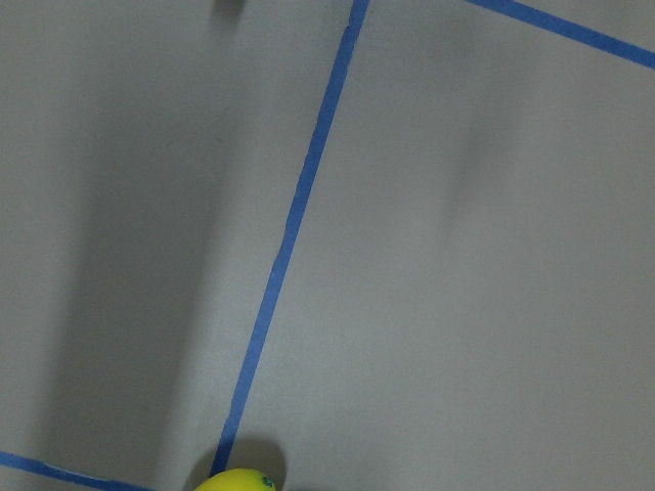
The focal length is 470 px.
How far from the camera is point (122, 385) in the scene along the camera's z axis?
12.92 inches

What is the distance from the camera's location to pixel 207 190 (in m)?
0.314

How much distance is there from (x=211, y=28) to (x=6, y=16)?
5.02 inches

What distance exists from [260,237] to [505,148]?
176mm

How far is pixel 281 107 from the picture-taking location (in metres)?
0.309

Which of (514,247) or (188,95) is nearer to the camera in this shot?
(188,95)

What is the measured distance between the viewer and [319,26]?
11.96 inches

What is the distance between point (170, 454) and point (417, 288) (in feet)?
0.691

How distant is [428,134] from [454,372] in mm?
169

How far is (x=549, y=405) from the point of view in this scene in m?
0.345

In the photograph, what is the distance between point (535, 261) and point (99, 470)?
341 mm

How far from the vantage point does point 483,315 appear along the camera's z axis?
0.334m

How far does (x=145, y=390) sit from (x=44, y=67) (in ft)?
0.731

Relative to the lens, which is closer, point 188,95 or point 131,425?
point 188,95

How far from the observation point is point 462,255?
0.328 meters

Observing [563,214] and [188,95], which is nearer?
[188,95]

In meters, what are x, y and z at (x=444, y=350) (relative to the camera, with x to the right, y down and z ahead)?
(0.082, 0.076, 0.336)

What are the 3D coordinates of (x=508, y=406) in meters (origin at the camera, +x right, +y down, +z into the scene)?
(0.130, 0.118, 0.344)

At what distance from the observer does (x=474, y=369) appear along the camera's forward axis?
339 millimetres

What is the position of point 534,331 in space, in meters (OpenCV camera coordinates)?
(0.147, 0.063, 0.337)

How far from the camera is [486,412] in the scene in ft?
1.127
